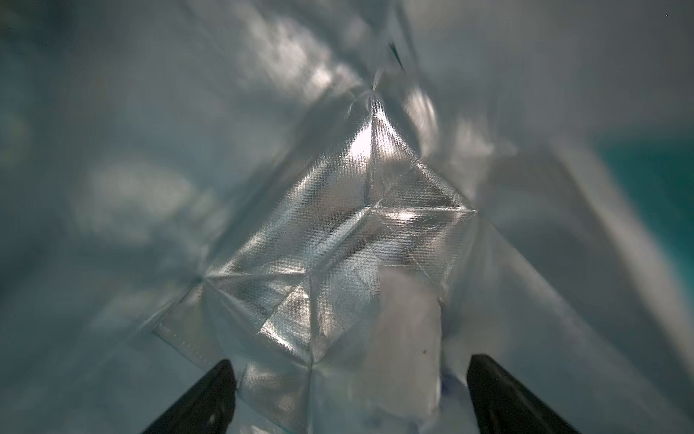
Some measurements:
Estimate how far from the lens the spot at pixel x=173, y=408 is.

About 6.9 centimetres.

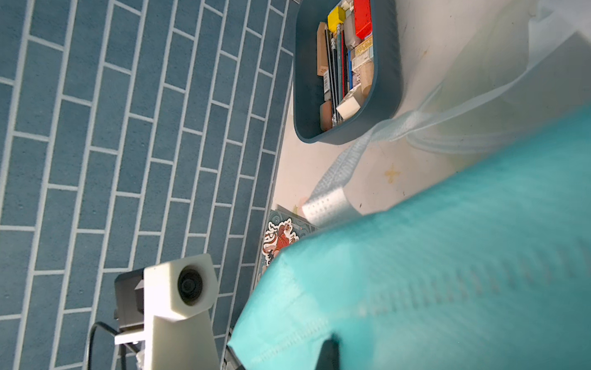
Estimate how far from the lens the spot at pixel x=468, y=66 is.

About 28.2 centimetres.

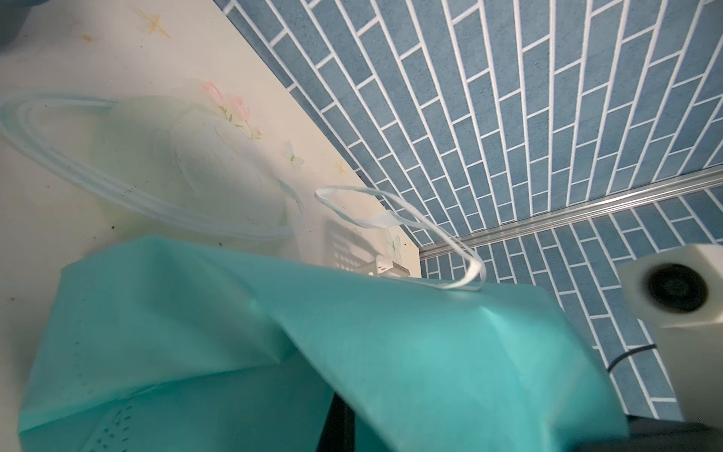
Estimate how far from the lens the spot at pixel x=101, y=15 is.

About 21.7 centimetres.

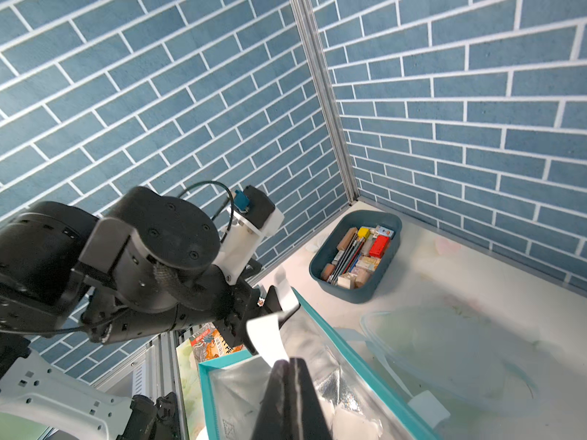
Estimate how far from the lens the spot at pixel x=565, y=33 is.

About 31.3 centimetres.

